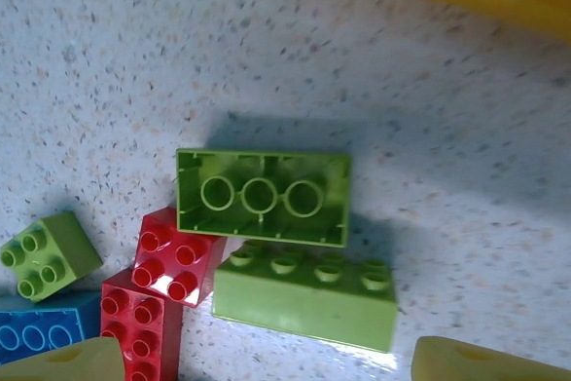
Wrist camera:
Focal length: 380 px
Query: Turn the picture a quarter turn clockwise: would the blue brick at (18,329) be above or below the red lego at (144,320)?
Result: above
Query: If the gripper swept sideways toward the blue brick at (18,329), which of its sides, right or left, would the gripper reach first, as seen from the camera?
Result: right
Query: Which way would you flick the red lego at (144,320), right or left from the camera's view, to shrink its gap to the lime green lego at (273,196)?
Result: right
